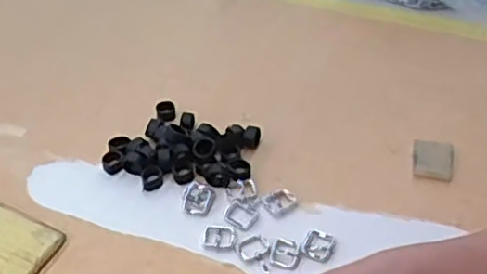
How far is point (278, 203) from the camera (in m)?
0.46
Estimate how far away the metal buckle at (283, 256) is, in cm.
42.6
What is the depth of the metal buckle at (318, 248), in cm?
42.9
